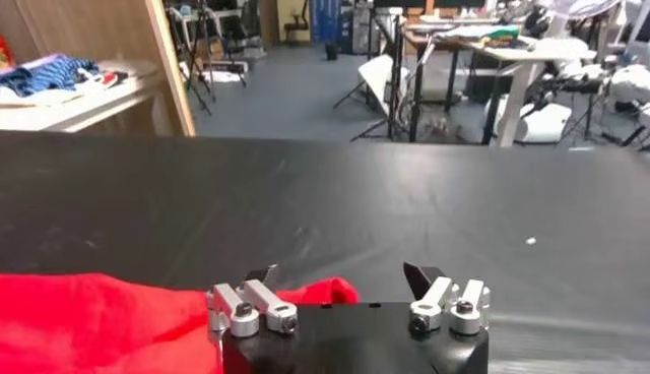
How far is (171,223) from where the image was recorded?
386 millimetres

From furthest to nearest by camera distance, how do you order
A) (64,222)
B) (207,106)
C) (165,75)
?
(207,106) → (165,75) → (64,222)

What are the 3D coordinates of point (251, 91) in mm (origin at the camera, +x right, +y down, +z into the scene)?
(-895, -1183, 3926)

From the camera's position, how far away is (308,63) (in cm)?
523.1

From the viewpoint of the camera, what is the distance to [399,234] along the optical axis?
0.358 metres

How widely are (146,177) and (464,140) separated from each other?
2.476 meters

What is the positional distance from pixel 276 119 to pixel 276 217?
9.332 ft

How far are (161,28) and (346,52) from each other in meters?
5.496

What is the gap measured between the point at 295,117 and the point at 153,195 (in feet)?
9.116

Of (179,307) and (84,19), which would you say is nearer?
(179,307)

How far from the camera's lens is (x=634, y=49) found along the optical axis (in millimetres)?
1358

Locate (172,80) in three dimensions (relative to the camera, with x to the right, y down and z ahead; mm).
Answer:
(-469, -337, 1003)

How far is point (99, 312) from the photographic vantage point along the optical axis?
0.257 meters

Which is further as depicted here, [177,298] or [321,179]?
[321,179]

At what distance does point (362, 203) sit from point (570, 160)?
335 mm

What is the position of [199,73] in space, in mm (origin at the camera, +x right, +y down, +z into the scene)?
(-1598, -1484, 4156)

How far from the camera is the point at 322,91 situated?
3848mm

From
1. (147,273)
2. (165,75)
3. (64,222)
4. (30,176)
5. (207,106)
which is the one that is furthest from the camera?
(207,106)

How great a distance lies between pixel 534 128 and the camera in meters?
2.362

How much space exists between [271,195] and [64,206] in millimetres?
263

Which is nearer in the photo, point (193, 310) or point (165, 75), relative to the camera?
point (193, 310)

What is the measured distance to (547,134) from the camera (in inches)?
94.52

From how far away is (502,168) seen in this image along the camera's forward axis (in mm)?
475
